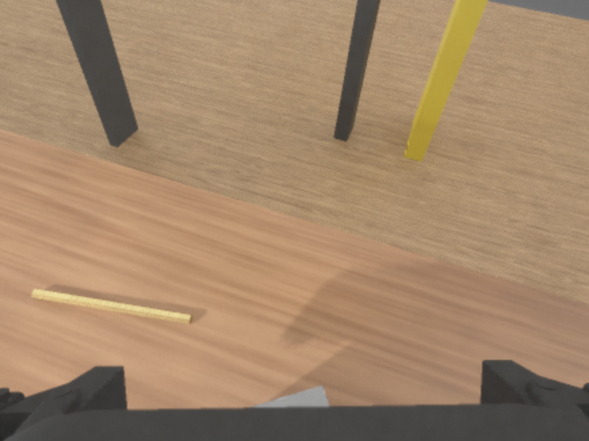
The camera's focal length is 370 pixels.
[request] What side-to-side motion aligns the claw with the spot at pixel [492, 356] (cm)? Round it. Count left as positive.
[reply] -9
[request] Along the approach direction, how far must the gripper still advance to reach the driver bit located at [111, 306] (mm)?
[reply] 57
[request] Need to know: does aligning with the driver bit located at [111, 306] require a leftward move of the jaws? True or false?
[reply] true
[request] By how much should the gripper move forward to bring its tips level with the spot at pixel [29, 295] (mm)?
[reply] 62
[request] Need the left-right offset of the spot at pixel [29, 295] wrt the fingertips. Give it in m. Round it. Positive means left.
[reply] 0.13
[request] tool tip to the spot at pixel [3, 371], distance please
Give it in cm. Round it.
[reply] 13
